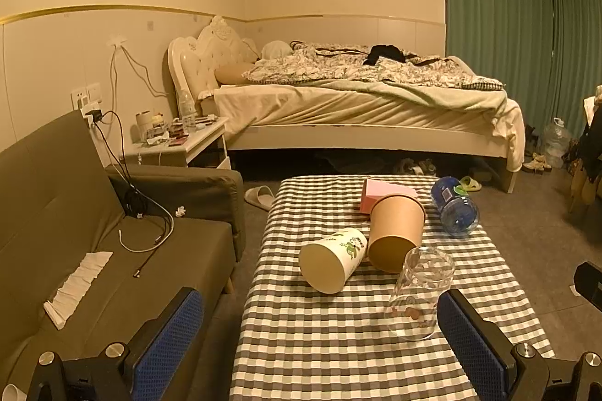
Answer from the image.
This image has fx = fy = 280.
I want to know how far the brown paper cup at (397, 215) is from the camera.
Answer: About 38.0 centimetres.
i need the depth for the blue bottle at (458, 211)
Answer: About 43.8 centimetres.
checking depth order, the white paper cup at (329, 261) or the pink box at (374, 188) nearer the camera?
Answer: The white paper cup.
